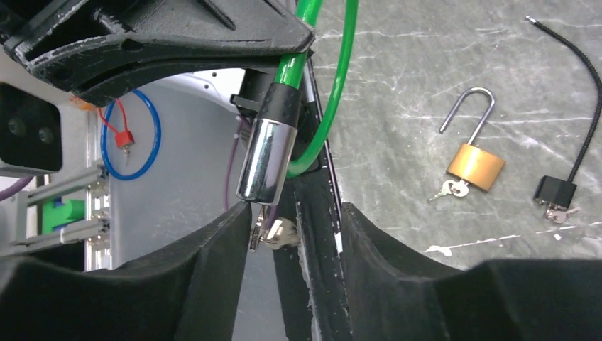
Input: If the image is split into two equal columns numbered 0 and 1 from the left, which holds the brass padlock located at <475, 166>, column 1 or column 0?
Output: column 1
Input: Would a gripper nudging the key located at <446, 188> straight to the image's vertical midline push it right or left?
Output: left
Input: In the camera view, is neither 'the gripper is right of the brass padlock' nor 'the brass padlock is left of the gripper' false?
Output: no
